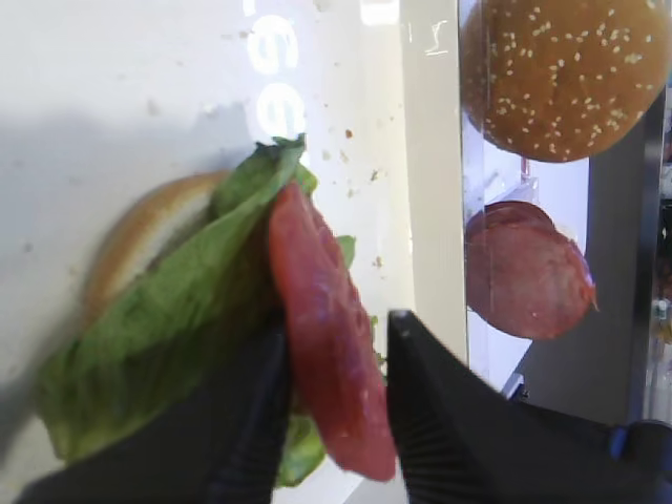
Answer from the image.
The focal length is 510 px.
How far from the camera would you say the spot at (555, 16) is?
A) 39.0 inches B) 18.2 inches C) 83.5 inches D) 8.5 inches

D

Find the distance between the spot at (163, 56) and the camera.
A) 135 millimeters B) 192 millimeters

A

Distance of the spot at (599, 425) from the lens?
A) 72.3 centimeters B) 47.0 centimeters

B

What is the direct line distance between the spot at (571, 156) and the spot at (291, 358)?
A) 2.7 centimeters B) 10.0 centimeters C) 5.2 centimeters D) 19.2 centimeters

D

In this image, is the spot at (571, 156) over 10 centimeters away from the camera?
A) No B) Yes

B

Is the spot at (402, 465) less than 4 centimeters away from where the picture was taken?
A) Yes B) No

B

